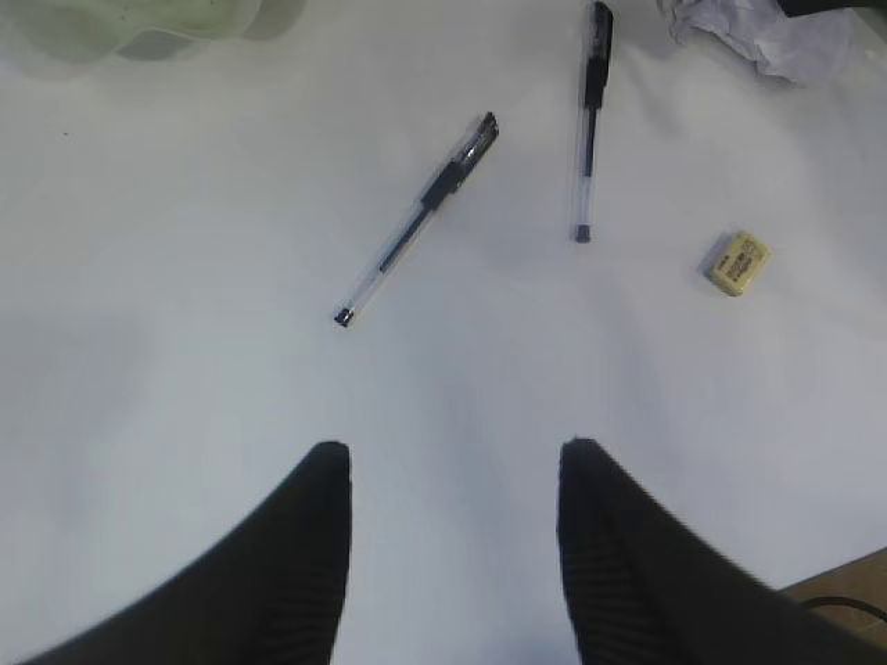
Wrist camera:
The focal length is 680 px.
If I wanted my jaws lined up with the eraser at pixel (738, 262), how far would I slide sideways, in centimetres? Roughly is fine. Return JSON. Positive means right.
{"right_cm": 17}
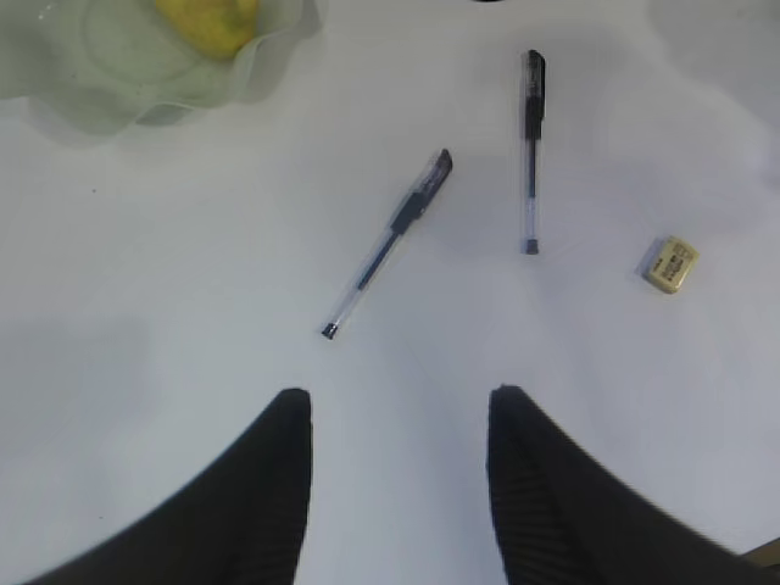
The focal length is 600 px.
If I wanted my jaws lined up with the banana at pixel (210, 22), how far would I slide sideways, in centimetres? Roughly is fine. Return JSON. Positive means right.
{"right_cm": -12}
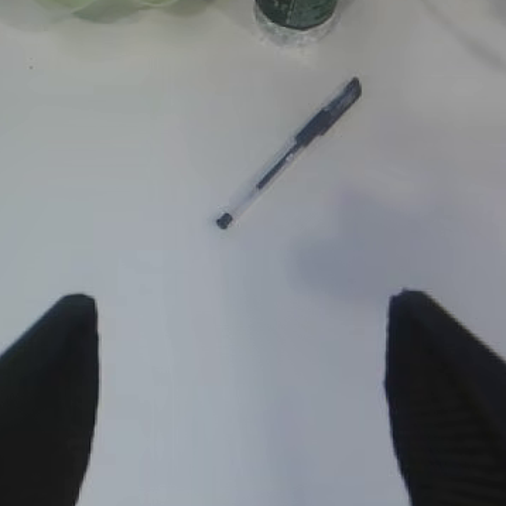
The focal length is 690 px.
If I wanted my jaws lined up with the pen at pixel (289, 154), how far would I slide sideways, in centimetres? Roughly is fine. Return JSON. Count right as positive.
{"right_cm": 4}
